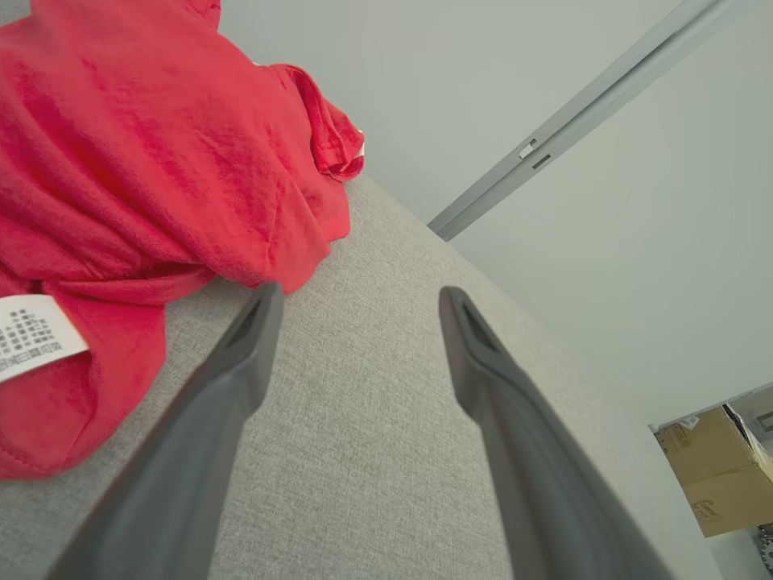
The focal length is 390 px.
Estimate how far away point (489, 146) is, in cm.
68.5
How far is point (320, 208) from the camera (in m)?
0.22
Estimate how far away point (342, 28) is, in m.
0.60
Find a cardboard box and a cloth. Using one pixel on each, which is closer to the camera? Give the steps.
Cardboard box: pixel (726, 470), depth ≈ 97.2 cm
Cloth: pixel (74, 177), depth ≈ 13.0 cm
Comparison: 13.0 < 97.2
Closer to the camera: cloth
